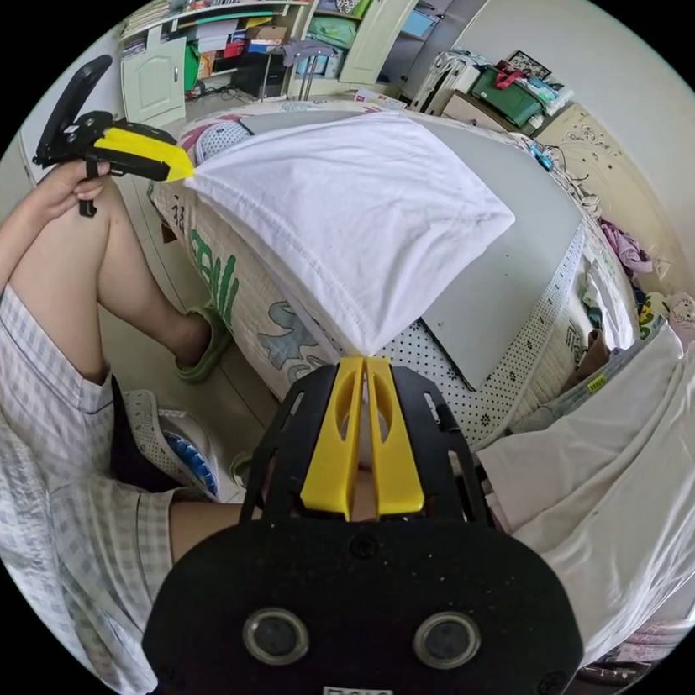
Query: Report the depth value at the surface at column 279, row 374. Report lengths in centimetres. Leave out the unit.
Result: 28.9
Query: Report the depth value at the surface at column 309, row 484. Report lengths in centimetres. Leave out the unit.
Result: 6.1
Query: Report the depth value at the surface at column 302, row 233. Report lengths in centimetres. Leave out the unit.
Result: 18.2
Query: Report the depth value at the surface at column 396, row 533. Report lengths in centimetres. Leave out the unit.
Result: 4.3
Query: Report the depth value at the surface at column 348, row 555. Report lengths in centimetres. Leave out the unit.
Result: 4.0
Query: Report the depth value at the surface at column 291, row 286. Report lengths in centimetres. Leave out the unit.
Result: 20.2
